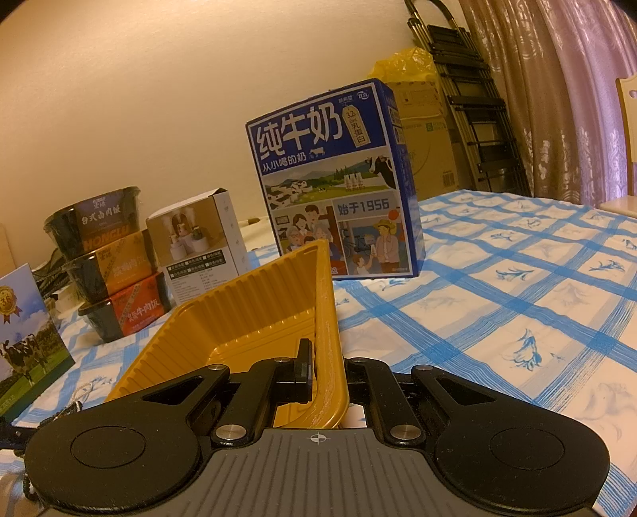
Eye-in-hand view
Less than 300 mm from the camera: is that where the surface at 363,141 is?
no
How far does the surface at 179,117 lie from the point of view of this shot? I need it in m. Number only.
1.046
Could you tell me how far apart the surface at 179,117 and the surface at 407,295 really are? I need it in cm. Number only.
120.9
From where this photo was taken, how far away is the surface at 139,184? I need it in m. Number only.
1.071
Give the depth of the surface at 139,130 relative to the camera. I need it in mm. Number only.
1006
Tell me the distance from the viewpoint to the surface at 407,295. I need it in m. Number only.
0.358
